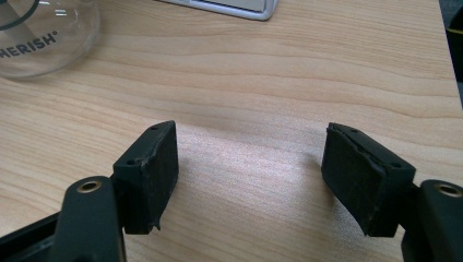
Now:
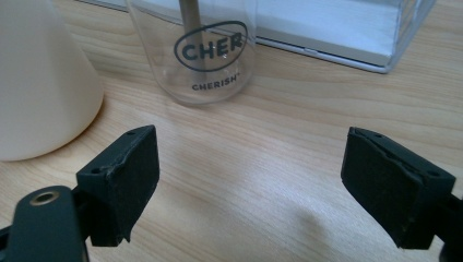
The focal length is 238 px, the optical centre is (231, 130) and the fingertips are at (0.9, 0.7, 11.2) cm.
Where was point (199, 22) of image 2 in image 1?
out of view
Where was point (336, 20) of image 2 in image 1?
out of view
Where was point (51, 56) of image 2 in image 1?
out of view
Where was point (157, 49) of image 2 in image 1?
out of view
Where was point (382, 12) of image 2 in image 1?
out of view
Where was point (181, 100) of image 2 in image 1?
[6, 74]
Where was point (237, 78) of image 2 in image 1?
[56, 38]
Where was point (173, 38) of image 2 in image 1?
out of view
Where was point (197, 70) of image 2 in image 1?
out of view
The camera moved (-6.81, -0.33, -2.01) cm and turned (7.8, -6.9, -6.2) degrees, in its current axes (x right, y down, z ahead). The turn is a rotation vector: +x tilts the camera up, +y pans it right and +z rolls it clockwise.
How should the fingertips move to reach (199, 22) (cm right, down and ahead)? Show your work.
Match in image 1: out of view, so can't triangulate
Depth by eye ≈ 11.6 cm
Right of the camera = (x - centre x) · depth / focal length = (199 - 231) · 11.6 / 238 = -1.6 cm
Down from the camera = (y - centre y) · depth / focal length = (22 - 130) · 11.6 / 238 = -5.3 cm
From the fingertips = (right, down, depth) - fingertips = (-1.6, -5.3, 11.6) - (0.9, 0.7, 11.2) = (-2.5, -6.0, 0.4) cm
Between the fingers? no
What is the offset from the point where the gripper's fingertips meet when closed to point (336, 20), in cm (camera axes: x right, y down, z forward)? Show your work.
Match in image 1: out of view, so can't triangulate
Depth by eye ≈ 19.5 cm
Right of the camera ≈ 8.7 cm
Down from the camera ≈ -9.2 cm
From the fingertips = (right, down, depth) - fingertips = (8.7, -9.2, 19.5) - (0.9, 0.7, 11.2) = (7.8, -9.9, 8.3) cm
Between the fingers? no
